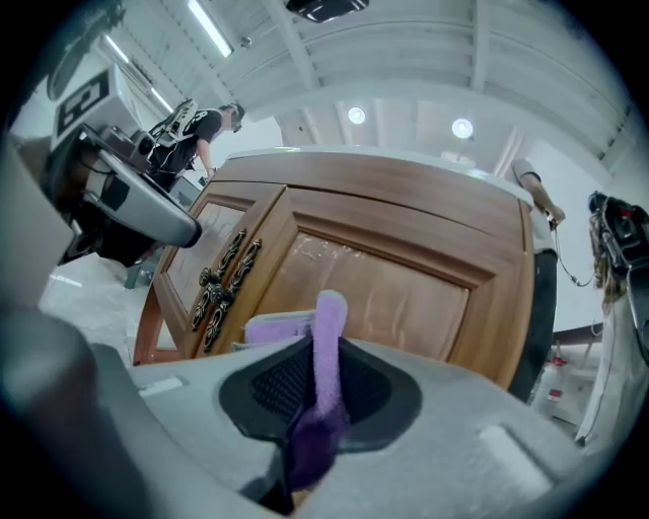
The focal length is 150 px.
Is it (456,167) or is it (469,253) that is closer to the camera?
(469,253)

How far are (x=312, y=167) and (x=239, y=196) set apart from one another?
0.423 feet

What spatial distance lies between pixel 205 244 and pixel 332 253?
22.4 centimetres

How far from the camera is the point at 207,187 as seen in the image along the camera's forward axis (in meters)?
0.297

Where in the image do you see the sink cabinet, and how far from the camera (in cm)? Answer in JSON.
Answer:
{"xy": [406, 273], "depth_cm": 11.5}

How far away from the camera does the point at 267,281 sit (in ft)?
0.490

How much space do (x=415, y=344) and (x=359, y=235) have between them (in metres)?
0.099

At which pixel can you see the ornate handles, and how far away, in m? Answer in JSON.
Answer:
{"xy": [217, 293], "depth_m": 0.134}

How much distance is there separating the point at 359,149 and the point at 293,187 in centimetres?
10.5

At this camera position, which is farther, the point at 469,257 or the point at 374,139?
the point at 374,139

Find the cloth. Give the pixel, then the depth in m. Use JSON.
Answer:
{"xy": [328, 339], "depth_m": 0.093}

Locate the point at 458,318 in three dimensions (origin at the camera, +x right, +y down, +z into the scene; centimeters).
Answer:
(9.9, 4.3, 9.0)

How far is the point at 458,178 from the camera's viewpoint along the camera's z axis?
0.125 meters

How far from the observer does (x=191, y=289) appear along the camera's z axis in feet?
0.635

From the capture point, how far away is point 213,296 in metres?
0.133

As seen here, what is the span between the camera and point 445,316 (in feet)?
0.309

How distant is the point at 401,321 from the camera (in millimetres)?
104

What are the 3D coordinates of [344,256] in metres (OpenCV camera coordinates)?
(0.016, -0.004, 0.136)

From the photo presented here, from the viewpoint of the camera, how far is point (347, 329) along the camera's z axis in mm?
114

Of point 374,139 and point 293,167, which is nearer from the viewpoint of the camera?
point 293,167
